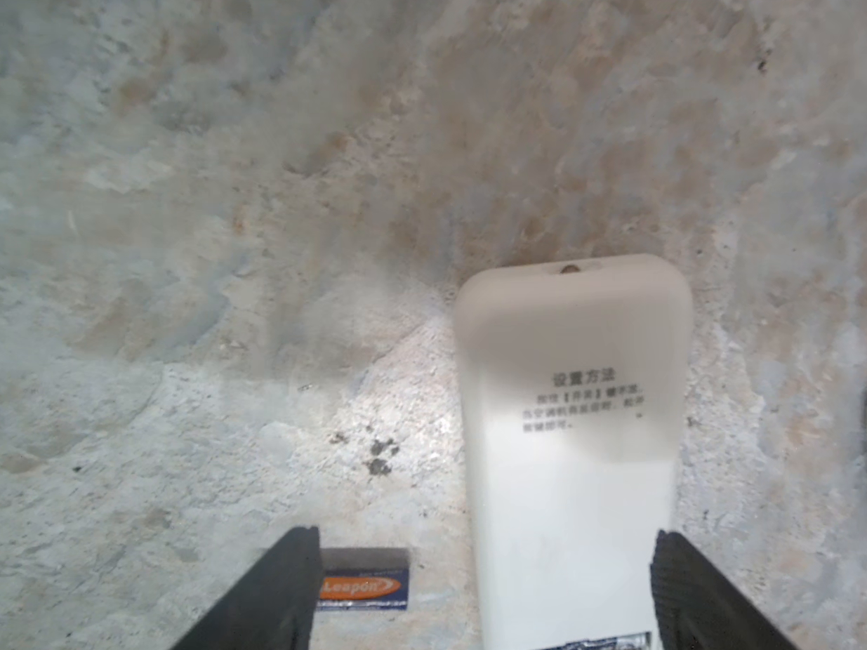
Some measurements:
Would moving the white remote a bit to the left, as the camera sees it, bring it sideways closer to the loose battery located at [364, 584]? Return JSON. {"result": "yes"}
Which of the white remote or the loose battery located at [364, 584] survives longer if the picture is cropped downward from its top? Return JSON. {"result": "the loose battery"}
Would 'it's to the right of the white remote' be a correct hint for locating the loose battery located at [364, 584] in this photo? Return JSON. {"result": "no"}
